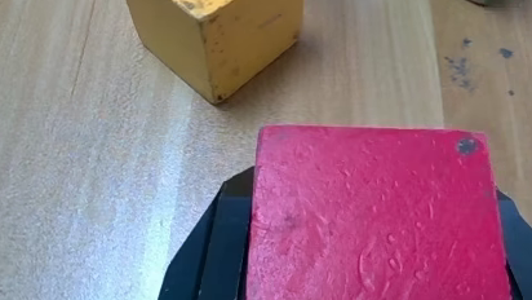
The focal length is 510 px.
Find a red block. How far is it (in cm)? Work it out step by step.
Location: (376, 273)
Edges: (249, 248), (504, 254)
Size in the image = √((504 - 249)² + (254 - 248)²) = 255 px
Physical size ≈ 4.1 cm
Distance = focal length × physical size / size in the image = 510 × 4.1 / 255 = 8.2 cm
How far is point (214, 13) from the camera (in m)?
0.130
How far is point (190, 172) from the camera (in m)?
0.150
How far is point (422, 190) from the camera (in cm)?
8.6
